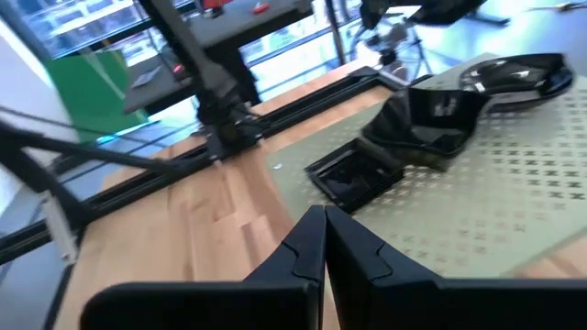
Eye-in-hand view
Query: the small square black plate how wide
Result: Best guess: 58 mm.
